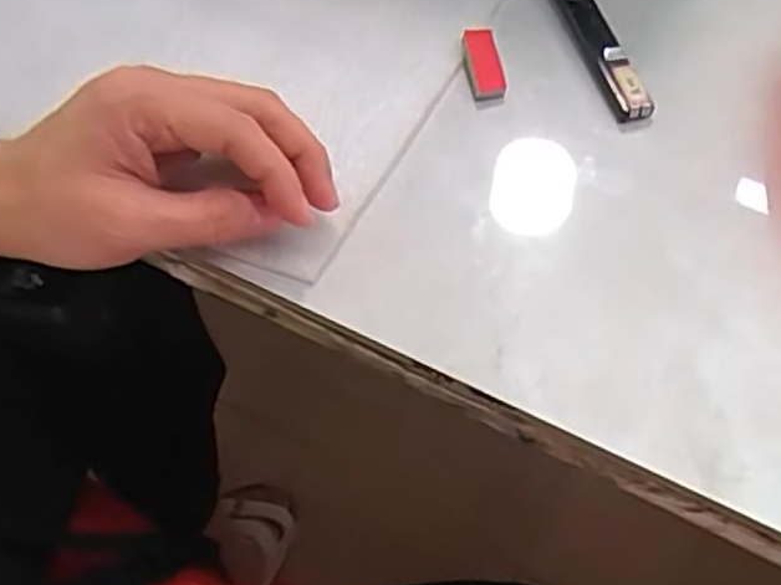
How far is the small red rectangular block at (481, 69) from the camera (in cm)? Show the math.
Endpoints: (472, 28), (493, 101)
Physical size: about 3.3 cm
Apparent size = sqrt((493 - 472)^2 + (101 - 28)^2) = 76 px
Focal length: about 840 px
Depth = focal length * physical size / apparent size = 840 * 3.3 / 76 = 36.5 cm
